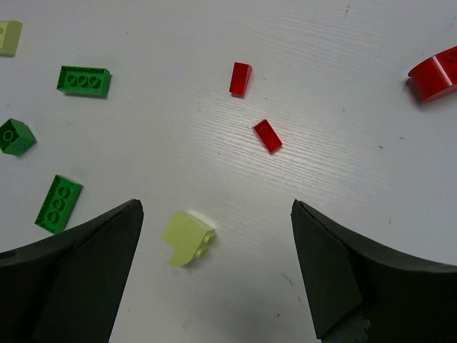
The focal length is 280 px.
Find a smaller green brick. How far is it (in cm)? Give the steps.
Position in the image: (64, 192)
Edges: (47, 230), (69, 180)
Size in the image = √((69 − 47)² + (230 − 180)²) = 55 px
Real size ≈ 6.4 cm
Depth = focal length × real size / size in the image = 280 × 6.4 / 55 = 32.6 cm
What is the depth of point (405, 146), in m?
0.274
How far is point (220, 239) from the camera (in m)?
0.297
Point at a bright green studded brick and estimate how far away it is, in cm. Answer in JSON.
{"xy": [11, 43], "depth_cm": 37.5}
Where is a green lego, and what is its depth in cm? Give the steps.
Position in the image: (76, 80)
Edges: (82, 94), (85, 67)
Size in the image = √((85 − 82)² + (94 − 67)²) = 27 px
Real size ≈ 3.4 cm
Depth = focal length × real size / size in the image = 280 × 3.4 / 27 = 35.3 cm
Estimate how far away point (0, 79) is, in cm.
38.0
